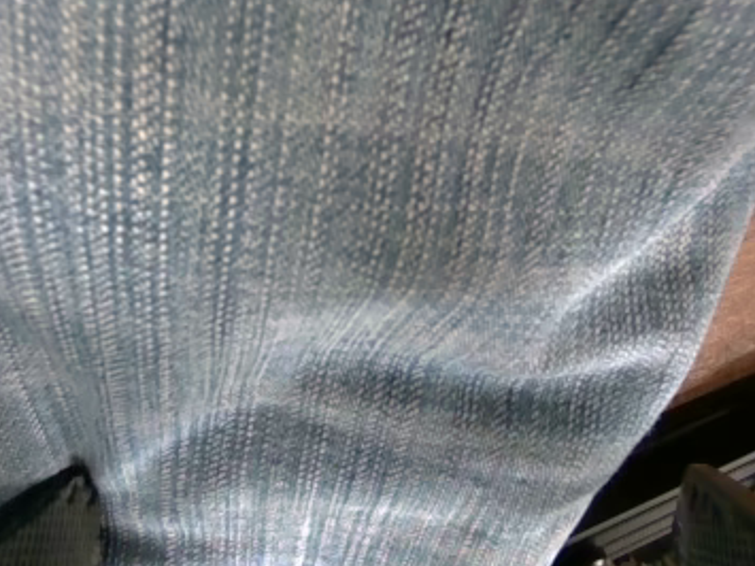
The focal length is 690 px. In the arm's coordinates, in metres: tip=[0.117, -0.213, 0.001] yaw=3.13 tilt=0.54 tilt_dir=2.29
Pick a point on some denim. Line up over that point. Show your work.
Denim: pixel (235, 167)
Where the gripper would land: (352, 418)
Offset right in the image ~ -0.009 m
Offset up in the image ~ 0.047 m
Image right, in the arm's axes = (cos(yaw), sin(yaw)) = (cos(3.13), sin(3.13)) = (-1.000, 0.012)
Image up, in the arm's axes = (-sin(yaw), cos(yaw)) = (-0.012, -1.000)
Move = offset right * image right + offset up * image up = -0.009 * (-1.000, 0.012) + 0.047 * (-0.012, -1.000) = (0.008, -0.047) m
New position = tip + move = (0.117, -0.213) + (0.008, -0.047) = (0.125, -0.260) m
Distance to move = sqrt(0.008**2 + (-0.047)**2) = 0.048 m
Lined up before the move (within 0.02 m)? 0.048 >= 0.02, so no
